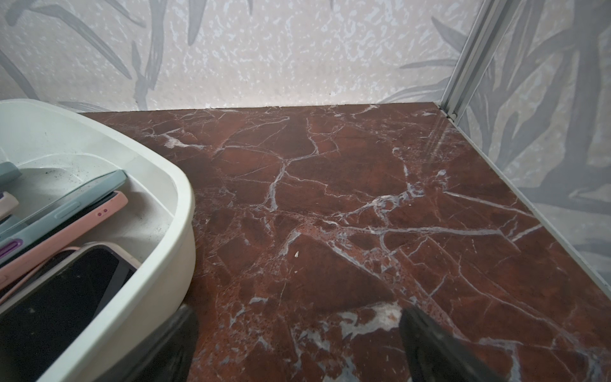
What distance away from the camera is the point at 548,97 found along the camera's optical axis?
0.892ft

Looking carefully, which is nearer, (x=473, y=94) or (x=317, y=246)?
(x=317, y=246)

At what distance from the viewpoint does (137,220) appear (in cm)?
22.6

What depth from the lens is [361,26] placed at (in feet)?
1.148

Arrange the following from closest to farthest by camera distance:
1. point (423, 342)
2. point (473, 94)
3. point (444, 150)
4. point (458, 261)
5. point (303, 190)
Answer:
point (423, 342) → point (458, 261) → point (303, 190) → point (444, 150) → point (473, 94)

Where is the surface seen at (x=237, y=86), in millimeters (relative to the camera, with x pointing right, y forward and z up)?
(-116, 407, 187)

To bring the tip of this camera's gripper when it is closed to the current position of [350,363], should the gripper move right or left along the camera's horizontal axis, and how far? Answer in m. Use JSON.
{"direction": "right", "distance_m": 0.035}

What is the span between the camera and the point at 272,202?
0.800 feet

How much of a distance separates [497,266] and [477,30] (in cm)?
35.7

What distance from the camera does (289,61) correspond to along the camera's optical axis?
382 millimetres

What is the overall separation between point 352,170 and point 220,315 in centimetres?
20.4

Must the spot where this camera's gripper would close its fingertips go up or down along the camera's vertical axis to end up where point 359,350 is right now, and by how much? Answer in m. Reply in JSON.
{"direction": "down", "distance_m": 0.054}

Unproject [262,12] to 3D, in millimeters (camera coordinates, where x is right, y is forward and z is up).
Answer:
(-57, 338, 264)

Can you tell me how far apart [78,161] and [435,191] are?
0.444 m

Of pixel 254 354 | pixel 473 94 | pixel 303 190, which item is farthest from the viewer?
pixel 473 94

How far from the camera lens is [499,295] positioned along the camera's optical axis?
174 millimetres

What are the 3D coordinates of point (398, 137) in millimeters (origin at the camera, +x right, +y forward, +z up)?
(149, 320, 76)

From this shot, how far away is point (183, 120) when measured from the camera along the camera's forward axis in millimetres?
370

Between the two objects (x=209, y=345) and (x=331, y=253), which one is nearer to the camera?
(x=209, y=345)

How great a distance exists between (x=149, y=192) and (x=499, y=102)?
0.498 meters

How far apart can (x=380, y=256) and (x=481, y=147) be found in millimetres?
324

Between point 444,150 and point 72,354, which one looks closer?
point 72,354

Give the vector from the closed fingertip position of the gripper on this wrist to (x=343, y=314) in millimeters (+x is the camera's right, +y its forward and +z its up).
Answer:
(35, 72, -38)

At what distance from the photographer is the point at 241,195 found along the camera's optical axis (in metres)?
0.252

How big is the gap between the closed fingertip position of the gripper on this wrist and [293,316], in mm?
82

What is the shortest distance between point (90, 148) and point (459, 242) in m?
0.403

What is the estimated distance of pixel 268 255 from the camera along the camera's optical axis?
201 millimetres
